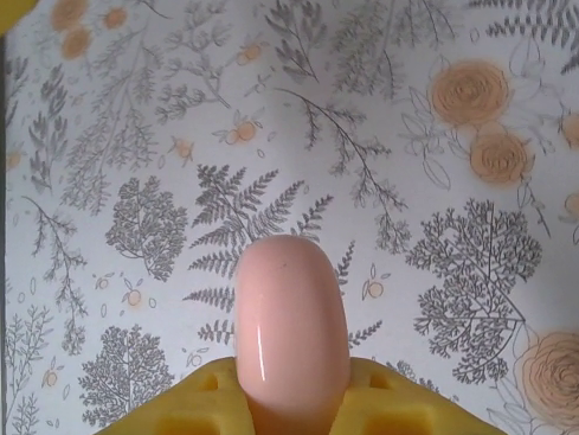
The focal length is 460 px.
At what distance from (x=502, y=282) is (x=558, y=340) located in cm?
3.3

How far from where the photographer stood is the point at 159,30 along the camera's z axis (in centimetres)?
33.9

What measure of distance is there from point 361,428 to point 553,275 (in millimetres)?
177

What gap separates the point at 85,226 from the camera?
306 millimetres

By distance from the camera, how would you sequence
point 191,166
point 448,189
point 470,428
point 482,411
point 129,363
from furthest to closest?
point 191,166 → point 129,363 → point 448,189 → point 482,411 → point 470,428

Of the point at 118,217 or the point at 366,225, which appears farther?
the point at 118,217

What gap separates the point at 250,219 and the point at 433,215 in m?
0.101

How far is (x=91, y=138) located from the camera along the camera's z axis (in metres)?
0.329

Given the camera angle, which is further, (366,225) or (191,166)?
(191,166)

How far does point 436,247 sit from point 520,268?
0.039 m

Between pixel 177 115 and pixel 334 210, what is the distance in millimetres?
132

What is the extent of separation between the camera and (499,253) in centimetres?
21.9

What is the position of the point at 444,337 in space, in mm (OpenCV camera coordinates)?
(72, 56, 216)

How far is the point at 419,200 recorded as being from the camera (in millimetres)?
239

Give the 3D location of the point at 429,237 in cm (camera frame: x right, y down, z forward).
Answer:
(7.0, 1.0, 23.2)

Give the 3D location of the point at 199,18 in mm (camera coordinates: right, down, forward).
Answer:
(-65, -143, 330)

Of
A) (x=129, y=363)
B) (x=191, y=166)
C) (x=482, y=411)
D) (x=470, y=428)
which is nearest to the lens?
(x=470, y=428)

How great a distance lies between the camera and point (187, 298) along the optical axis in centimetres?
26.6

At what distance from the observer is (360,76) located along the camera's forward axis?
0.272m

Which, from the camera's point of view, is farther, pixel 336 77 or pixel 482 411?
pixel 336 77

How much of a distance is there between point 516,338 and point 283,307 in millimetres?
167

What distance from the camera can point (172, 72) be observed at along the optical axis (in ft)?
1.058

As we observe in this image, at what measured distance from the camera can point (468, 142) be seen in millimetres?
240
